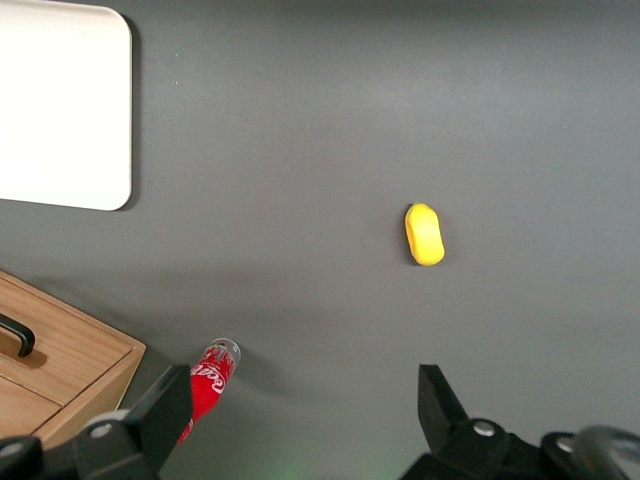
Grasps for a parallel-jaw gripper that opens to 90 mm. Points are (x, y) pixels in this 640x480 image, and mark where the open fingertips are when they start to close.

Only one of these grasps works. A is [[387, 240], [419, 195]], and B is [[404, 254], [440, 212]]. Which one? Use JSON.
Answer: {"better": "B", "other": "slips"}

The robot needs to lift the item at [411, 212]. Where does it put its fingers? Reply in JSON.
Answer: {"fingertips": [[400, 238], [443, 229]]}

